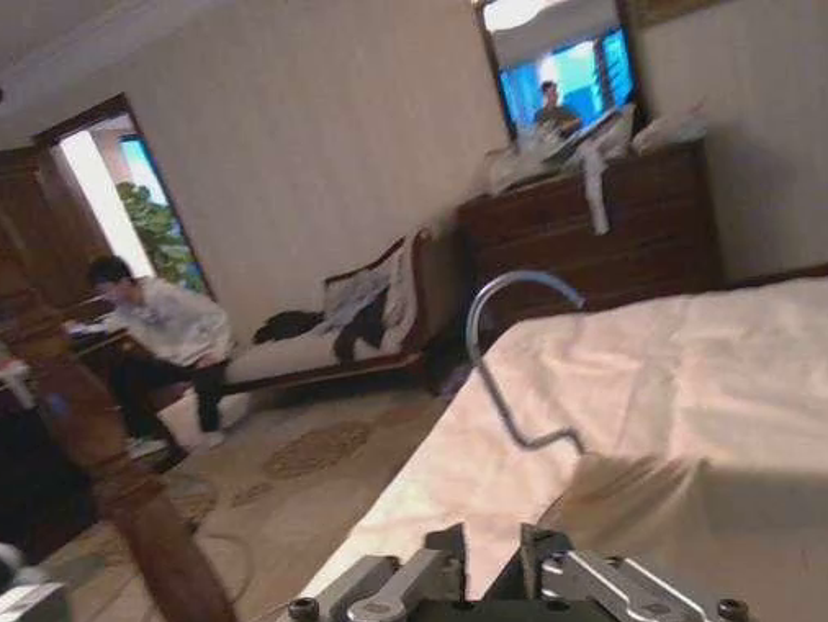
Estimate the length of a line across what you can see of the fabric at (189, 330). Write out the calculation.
True size ≈ 56.0 cm
Edges: (140, 306), (230, 351)
Apparent size = √((230 − 140)² + (351 − 306)²) = 101 px
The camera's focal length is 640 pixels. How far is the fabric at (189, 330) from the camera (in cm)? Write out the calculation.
Depth = focal length × true size ÷ apparent size = 640 × 56.0 ÷ 101 = 354.9 cm
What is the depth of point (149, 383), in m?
3.783
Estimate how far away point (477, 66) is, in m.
3.355
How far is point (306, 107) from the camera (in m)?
3.752
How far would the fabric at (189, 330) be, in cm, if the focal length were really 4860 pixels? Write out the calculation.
Depth = focal length × true size ÷ apparent size = 4860 × 56.0 ÷ 101 = 2694.7 cm
